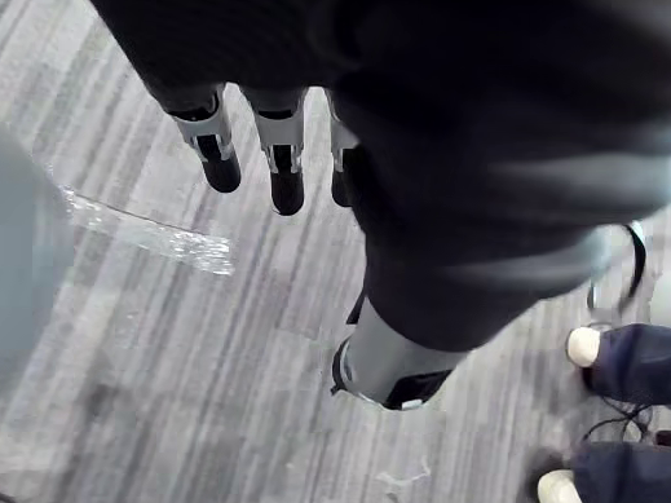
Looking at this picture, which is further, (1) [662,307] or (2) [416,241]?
(1) [662,307]

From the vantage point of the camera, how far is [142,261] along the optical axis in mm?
564

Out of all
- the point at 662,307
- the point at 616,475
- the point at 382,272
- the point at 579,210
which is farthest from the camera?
the point at 662,307

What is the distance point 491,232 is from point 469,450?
944 mm

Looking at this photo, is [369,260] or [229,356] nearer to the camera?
[369,260]

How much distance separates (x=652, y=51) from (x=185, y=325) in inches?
24.18

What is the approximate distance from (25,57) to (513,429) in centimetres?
116.8

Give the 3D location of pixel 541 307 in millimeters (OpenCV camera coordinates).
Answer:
(538, 148, 1022)

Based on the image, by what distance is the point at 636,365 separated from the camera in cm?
95.2

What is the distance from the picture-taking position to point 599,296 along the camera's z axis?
1.11 metres

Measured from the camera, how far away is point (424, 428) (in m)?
0.80

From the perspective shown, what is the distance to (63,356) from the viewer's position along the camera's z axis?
51.0 centimetres

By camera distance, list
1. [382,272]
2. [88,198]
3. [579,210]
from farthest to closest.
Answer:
[88,198], [382,272], [579,210]

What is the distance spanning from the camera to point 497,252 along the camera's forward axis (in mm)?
72

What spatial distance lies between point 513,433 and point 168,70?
3.549 ft

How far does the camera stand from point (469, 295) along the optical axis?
0.269ft

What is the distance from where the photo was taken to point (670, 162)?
0.06 m

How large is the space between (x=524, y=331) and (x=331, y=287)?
0.57 m

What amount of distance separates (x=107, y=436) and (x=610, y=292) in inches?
50.13

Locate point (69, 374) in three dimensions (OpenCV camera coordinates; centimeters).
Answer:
(-35.5, 16.4, 51.0)

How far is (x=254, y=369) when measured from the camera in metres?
0.62

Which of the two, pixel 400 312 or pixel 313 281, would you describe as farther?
pixel 313 281

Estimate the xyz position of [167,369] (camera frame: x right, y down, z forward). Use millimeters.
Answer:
(-249, 174, 567)
